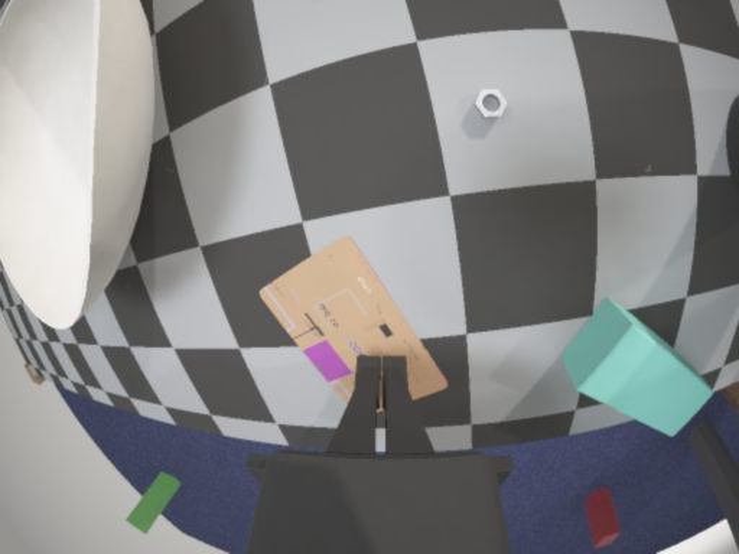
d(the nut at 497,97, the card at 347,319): 10.7 cm.
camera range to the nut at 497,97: 9.0 cm.
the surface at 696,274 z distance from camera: 9.5 cm.
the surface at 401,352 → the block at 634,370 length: 10.3 cm.
